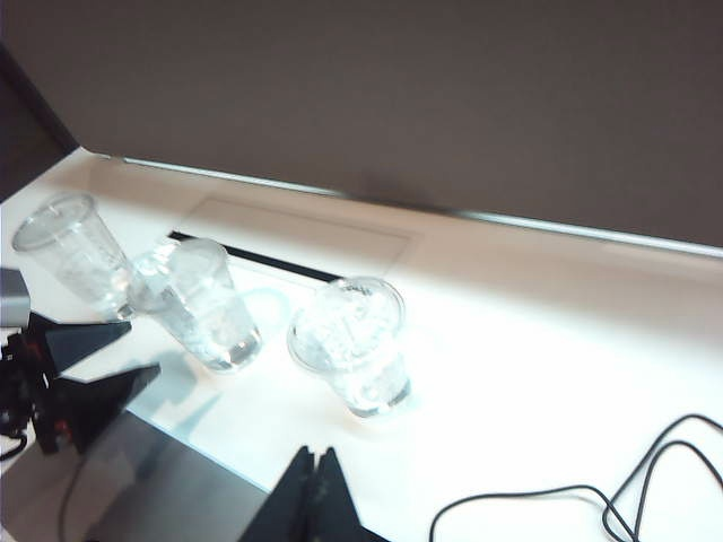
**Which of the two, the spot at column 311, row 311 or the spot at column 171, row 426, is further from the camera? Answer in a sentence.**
My answer is the spot at column 171, row 426.

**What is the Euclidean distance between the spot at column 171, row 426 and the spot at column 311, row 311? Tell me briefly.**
Around 0.213m.

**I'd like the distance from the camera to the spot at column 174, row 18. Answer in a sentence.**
The spot at column 174, row 18 sits about 0.603m away.

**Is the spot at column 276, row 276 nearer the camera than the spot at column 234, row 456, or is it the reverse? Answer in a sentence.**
The nearer one is the spot at column 234, row 456.

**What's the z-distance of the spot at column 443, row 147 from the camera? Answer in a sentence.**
The depth is 0.529m.

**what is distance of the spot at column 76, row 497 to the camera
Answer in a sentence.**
It's about 0.454m away.

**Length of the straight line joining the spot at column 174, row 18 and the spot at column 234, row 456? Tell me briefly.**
Roughly 0.493m in a straight line.

